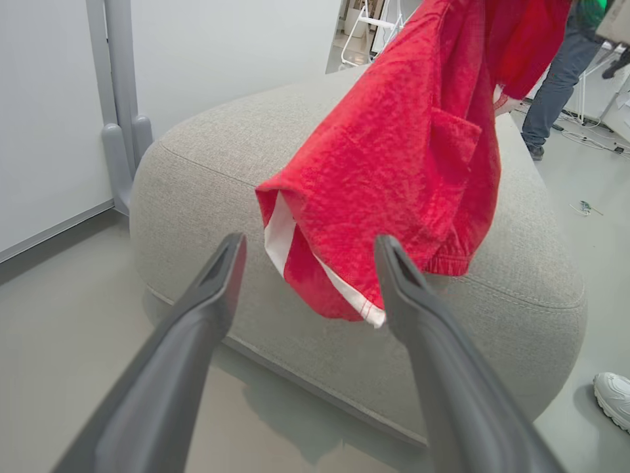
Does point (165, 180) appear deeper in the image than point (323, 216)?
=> Yes
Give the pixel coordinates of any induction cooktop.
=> Not found
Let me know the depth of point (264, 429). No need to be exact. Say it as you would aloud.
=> Four hundred fifty-three millimetres
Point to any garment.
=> (405, 163)
